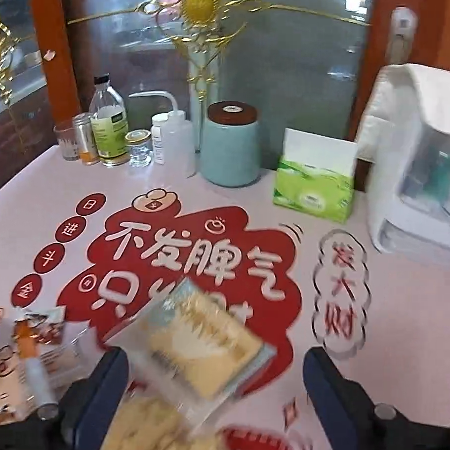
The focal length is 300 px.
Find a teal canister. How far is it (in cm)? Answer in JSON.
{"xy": [229, 145], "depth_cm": 46.8}
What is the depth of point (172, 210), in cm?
49.5
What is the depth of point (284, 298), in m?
0.39
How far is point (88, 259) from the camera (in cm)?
42.9
